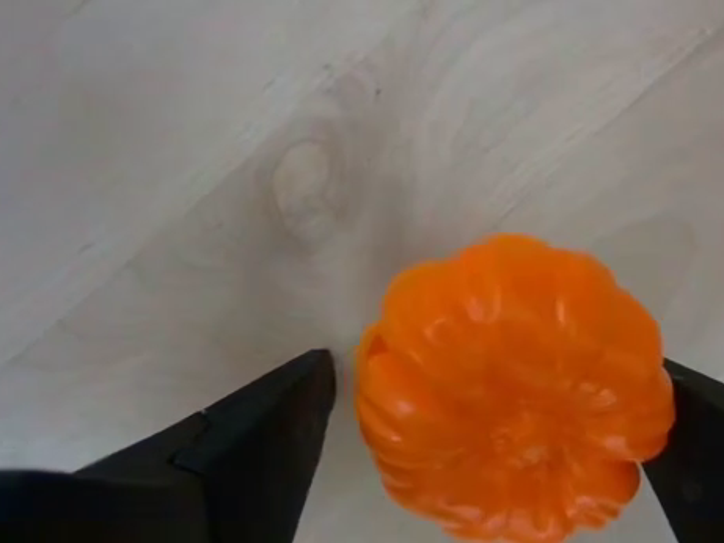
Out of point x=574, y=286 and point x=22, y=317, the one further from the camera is point x=22, y=317.
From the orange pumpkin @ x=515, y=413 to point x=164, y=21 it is 0.096 m.
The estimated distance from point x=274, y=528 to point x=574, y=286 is 0.057 m.
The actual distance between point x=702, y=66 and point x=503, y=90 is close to 0.040 m.
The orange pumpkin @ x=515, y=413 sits 0.074 m from the camera.
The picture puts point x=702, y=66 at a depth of 0.094 m.
